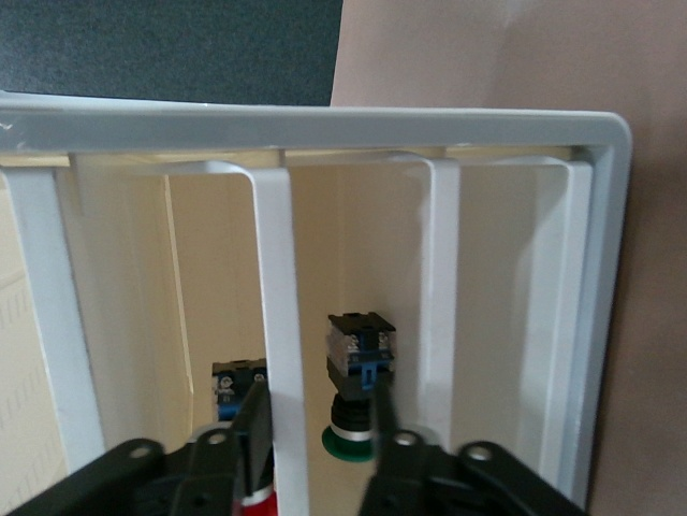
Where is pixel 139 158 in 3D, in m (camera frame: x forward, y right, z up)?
(0.143, -0.072, 0.036)

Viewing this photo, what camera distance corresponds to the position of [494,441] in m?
0.248

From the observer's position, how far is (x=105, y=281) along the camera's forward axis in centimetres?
15.4

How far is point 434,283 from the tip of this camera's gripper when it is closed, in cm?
7.0

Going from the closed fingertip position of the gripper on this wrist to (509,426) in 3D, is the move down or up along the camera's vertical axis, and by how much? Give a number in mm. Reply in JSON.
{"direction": "down", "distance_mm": 30}

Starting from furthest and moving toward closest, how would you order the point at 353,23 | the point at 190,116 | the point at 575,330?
1. the point at 353,23
2. the point at 575,330
3. the point at 190,116

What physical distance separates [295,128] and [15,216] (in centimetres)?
8.5

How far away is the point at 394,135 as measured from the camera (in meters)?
0.143

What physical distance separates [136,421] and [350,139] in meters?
0.153

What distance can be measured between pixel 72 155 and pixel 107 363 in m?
0.073

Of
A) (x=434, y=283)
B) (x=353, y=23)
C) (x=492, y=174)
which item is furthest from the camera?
(x=353, y=23)

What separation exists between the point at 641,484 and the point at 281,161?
0.213 meters

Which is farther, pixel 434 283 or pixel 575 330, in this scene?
pixel 575 330

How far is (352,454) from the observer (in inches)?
9.17

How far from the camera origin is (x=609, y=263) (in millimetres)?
187

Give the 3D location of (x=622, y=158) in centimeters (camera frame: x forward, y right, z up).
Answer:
(17.6, 11.7, 4.4)

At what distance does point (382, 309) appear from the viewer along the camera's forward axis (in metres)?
0.233

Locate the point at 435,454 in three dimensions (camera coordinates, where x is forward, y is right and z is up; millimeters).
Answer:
(115, 25, -53)

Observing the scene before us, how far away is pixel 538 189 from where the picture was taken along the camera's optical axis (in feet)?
0.650

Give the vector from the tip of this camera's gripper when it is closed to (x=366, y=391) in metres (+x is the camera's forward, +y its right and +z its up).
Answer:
(0.060, 0.021, -0.007)

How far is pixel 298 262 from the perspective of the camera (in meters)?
0.284

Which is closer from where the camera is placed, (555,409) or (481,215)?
(555,409)

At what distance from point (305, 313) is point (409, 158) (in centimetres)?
15.8

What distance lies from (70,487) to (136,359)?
0.102 m

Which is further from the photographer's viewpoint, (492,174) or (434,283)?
(492,174)

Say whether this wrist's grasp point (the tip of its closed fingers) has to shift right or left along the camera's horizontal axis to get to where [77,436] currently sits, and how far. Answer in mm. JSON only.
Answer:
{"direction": "left", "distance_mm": 78}

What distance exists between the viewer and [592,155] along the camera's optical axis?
176mm
